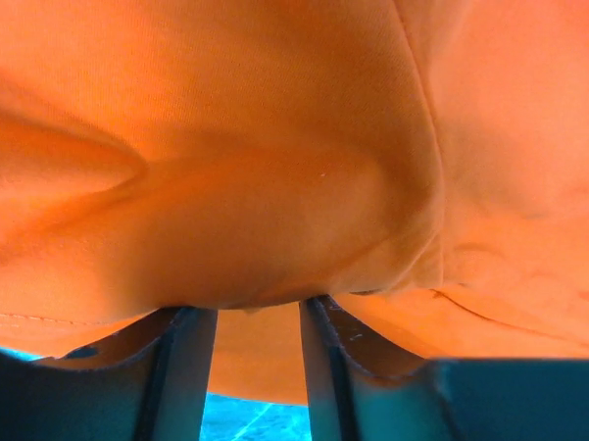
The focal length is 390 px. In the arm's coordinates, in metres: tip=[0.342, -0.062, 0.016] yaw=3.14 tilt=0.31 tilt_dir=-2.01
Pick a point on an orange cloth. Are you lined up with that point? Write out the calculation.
Orange cloth: pixel (239, 154)
Going straight down, the gripper lands at: (258, 283)
Offset right in the picture ~ -0.005 m
Offset up in the picture ~ 0.056 m
Picture right, in the arm's axes = (cos(yaw), sin(yaw)) = (cos(3.14), sin(3.14)) = (-1.000, 0.002)
Picture up, in the arm's axes = (-sin(yaw), cos(yaw)) = (-0.002, -1.000)
Move = offset right * picture right + offset up * picture up = -0.005 * (-1.000, 0.002) + 0.056 * (-0.002, -1.000) = (0.005, -0.056) m
New position = tip + move = (0.342, -0.062) + (0.005, -0.056) = (0.347, -0.118) m
Distance to move = sqrt(0.005**2 + (-0.056)**2) = 0.056 m
Lined up (within 0.02 m)? 0.056 >= 0.02, so no
